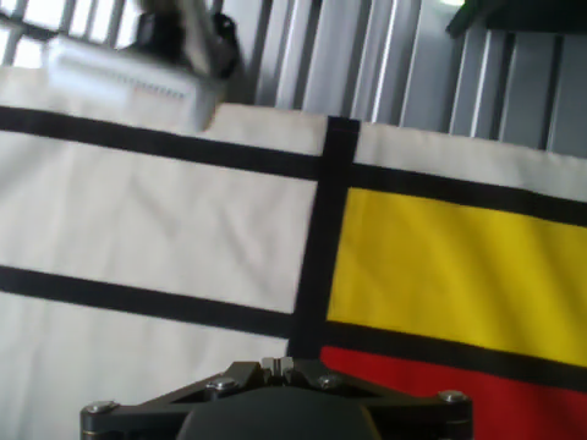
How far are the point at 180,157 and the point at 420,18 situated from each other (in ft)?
0.74

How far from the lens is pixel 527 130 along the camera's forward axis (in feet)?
1.46

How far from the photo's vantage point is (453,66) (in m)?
0.45

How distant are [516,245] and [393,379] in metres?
0.14

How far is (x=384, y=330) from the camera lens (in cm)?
42.8

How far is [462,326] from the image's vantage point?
42.8 centimetres

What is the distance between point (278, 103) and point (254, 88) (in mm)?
23

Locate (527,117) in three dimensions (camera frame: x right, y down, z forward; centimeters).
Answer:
(18.7, -8.2, 44.6)

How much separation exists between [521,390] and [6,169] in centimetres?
43.4

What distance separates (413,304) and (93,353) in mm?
250

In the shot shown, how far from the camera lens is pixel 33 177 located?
43.7 cm

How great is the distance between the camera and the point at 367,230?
1.425 feet

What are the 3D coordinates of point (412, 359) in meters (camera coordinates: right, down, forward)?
(0.091, 0.107, 0.426)

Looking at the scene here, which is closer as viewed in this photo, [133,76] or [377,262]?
[133,76]

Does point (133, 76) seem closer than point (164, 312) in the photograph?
Yes

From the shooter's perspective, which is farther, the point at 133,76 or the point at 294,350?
the point at 294,350

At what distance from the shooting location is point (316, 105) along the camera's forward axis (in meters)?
0.45

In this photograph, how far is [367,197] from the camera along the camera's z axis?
0.44 metres

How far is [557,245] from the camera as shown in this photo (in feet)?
1.43

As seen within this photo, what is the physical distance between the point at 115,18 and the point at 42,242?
19.0 cm

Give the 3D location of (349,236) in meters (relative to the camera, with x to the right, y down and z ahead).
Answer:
(0.044, 0.013, 0.434)
